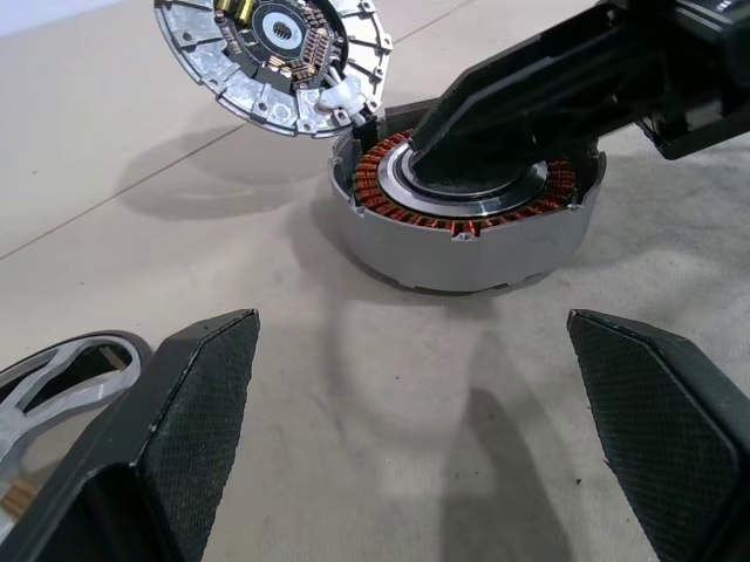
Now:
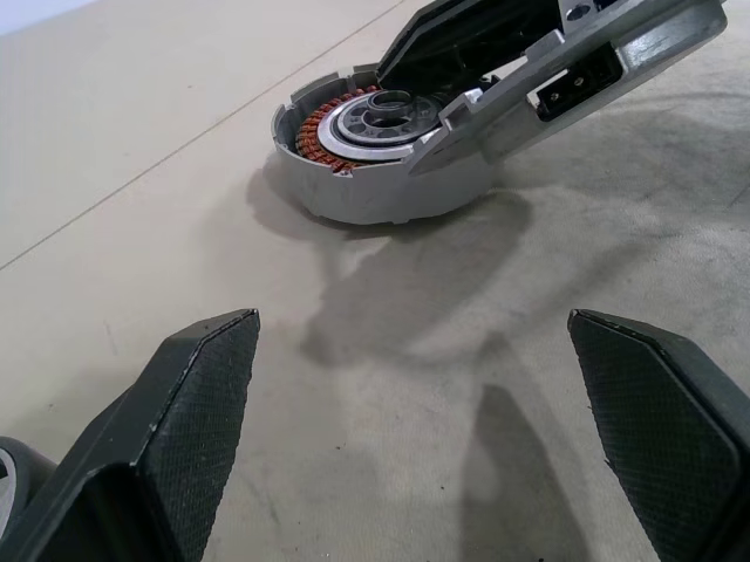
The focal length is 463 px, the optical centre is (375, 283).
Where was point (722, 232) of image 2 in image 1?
out of view
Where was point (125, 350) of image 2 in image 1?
[186, 310]
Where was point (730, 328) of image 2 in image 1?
out of view
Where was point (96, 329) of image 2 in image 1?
[158, 288]
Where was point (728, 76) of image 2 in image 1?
out of view
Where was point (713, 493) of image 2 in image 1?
on the gripper
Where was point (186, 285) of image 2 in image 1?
[245, 254]
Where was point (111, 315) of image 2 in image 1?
[173, 276]
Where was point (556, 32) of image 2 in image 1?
moved
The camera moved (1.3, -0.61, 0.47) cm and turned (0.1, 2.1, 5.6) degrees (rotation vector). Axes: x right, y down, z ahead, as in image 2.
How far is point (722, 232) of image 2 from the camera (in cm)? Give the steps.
Match in image 1: out of view, so can't triangulate
Depth by eye ≈ 15.9 cm
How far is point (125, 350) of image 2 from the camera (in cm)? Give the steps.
Match in image 1: (186, 310)
Lens distortion: small
With the camera's turn undone = (186, 310) rotated by (-0.1, -2.1, -5.6) degrees = (170, 331)
Shift in x = 170 - 125 = 45 px
Pixels from centre = 170 - 375 = -205 px
Depth = (focal length × move right - pixels from centre × move ahead) / shift = (463 × 1.3 - (-205) × 0.47) / 45 = (601.9 - (-96.35)) / 45 = 698.25 / 45 = 15.5 cm
